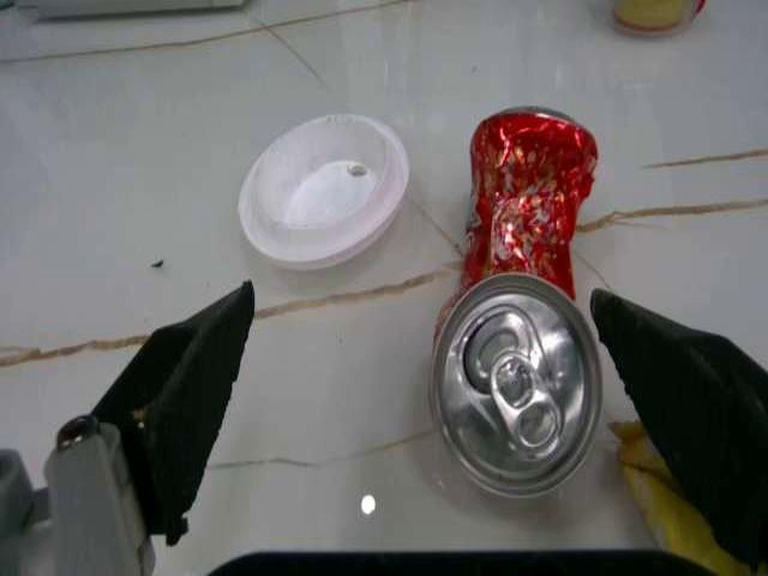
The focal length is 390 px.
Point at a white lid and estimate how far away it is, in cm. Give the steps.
Location: (321, 195)
Edge pixels: (262, 252), (387, 127)
Apparent size = √((387 - 262)² + (252 - 127)²) = 177 px
Real size ≈ 9.3 cm
Depth = focal length · real size / apparent size = 390 · 9.3 / 177 = 20.5 cm
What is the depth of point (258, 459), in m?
0.16
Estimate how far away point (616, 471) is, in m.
0.14
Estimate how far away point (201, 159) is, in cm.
27.6
